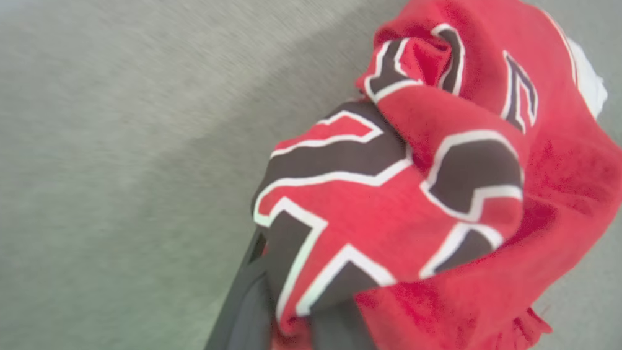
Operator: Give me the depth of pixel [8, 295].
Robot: 11.8 cm.
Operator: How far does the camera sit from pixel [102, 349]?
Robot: 12.6 cm.
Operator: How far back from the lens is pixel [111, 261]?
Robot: 13.3 cm.
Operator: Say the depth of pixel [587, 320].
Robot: 24.7 cm.
